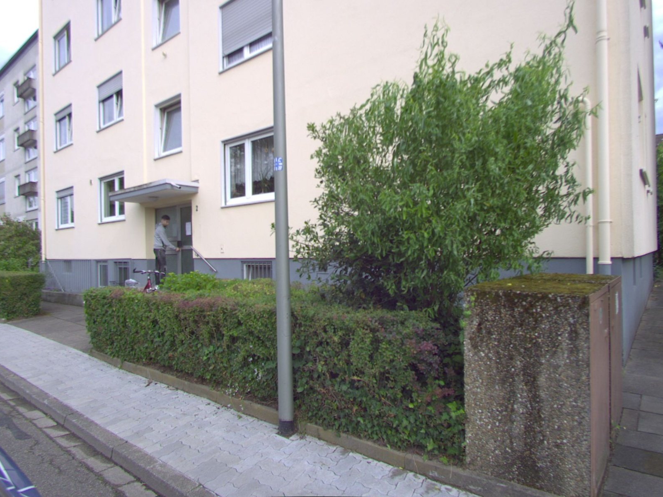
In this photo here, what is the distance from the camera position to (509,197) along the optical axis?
2644mm

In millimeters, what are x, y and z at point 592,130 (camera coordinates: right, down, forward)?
(1935, -851, 3116)

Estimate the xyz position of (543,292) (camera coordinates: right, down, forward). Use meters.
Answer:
(1.10, 0.22, 2.18)

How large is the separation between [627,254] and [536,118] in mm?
2507

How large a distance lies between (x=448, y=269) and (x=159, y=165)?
923 centimetres

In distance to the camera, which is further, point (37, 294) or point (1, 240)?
point (1, 240)

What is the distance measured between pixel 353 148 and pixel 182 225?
776 centimetres

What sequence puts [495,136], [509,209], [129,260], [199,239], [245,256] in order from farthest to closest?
[129,260] → [199,239] → [245,256] → [509,209] → [495,136]

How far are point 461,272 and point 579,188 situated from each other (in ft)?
3.78

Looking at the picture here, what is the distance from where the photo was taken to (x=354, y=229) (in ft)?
12.4

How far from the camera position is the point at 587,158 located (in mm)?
2968

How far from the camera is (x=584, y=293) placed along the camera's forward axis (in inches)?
81.0

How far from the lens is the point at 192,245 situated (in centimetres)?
925

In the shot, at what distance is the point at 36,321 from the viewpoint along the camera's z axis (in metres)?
8.62

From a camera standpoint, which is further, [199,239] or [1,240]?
[1,240]

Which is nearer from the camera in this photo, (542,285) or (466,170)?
(542,285)

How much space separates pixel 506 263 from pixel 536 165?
2.32 ft

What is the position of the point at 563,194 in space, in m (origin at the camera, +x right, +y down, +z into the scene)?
(1.71, -0.39, 3.10)

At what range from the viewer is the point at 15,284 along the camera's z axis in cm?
889

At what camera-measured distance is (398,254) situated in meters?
2.95

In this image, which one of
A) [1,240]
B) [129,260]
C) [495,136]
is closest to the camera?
[495,136]

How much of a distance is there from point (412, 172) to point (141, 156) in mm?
9523

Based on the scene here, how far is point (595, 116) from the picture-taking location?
2.87 meters
